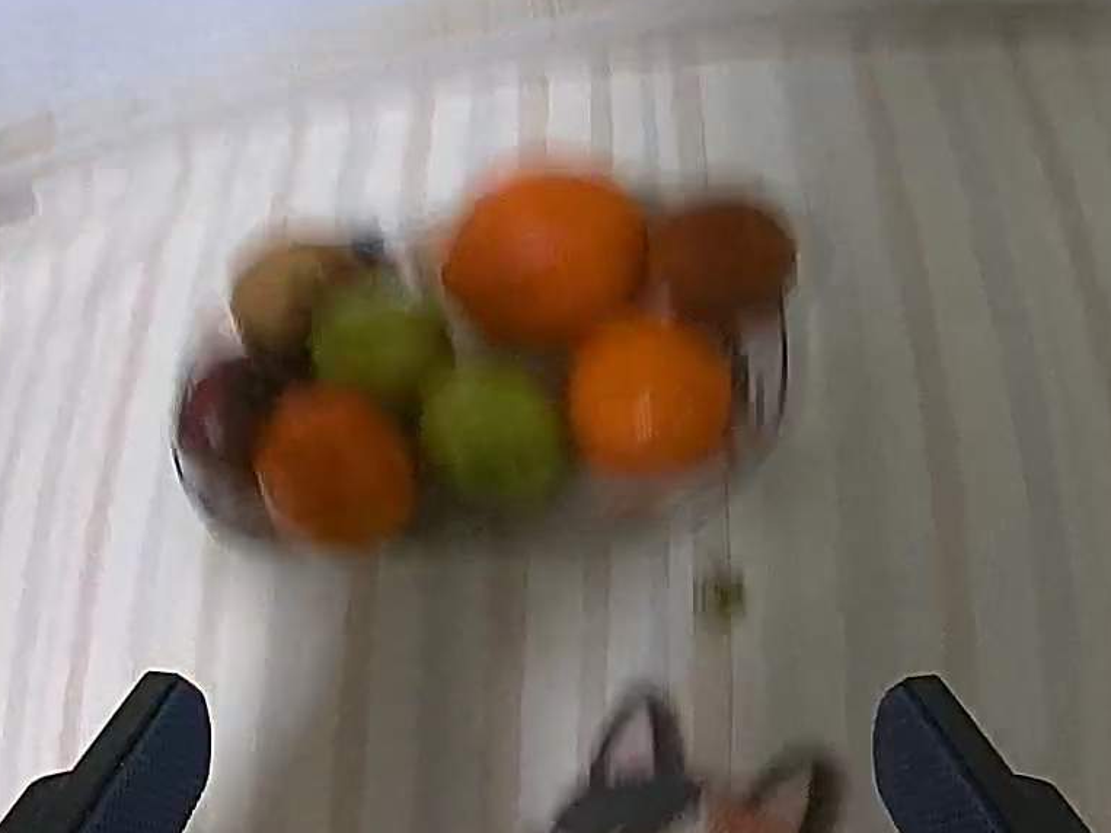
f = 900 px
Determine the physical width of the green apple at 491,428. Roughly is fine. 52mm.
